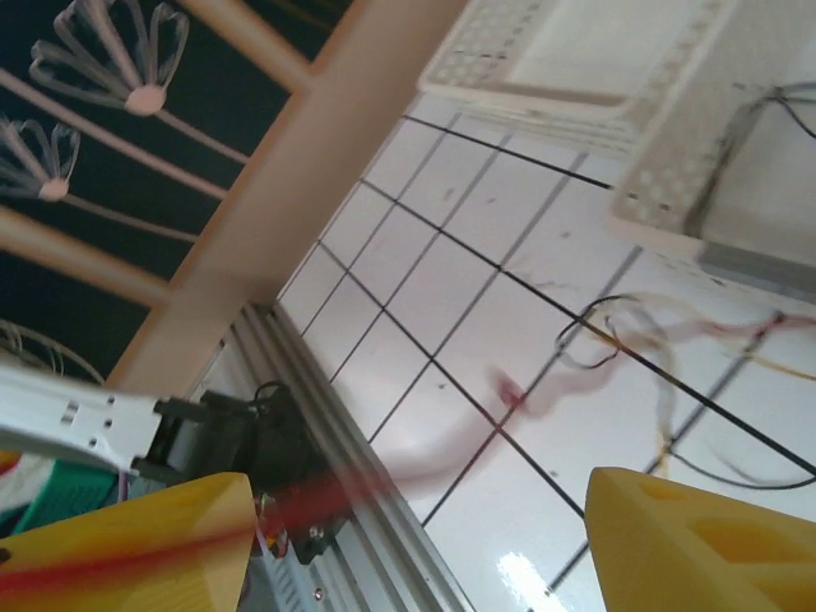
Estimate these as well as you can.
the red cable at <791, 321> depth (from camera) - 277 mm
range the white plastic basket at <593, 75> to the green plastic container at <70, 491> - 890 mm
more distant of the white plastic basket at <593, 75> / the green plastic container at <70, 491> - The green plastic container
